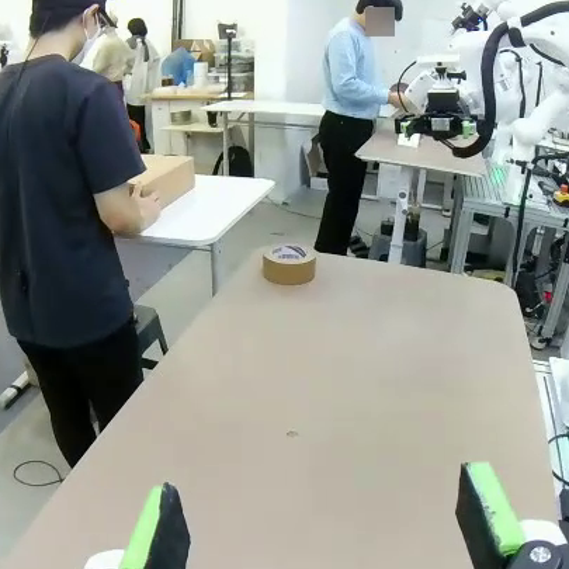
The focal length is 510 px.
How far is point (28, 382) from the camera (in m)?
2.059
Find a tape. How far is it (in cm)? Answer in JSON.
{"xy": [290, 266], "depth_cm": 98.6}
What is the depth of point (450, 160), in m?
2.185
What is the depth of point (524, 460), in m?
0.621
